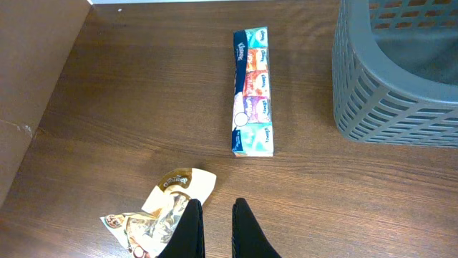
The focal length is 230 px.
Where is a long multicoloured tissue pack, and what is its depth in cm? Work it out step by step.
Position in the image: (252, 118)
Endpoints: (235, 91), (270, 91)
Apparent span = 270 - 235 = 35 px
True span ~ 6.7 cm
Distance from the camera = focal length * true span / apparent span = 230 * 6.7 / 35 = 44.0 cm
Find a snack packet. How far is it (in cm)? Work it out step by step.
Position in the image: (142, 229)
Endpoints: (119, 242), (215, 179)
Apparent span = sqrt((215 - 119)**2 + (242 - 179)**2) = 115 px
True span ~ 20.5 cm
Distance from the camera = focal length * true span / apparent span = 230 * 20.5 / 115 = 41.0 cm
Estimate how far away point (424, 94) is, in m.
0.168
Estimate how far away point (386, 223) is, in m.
0.383
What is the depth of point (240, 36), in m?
0.491
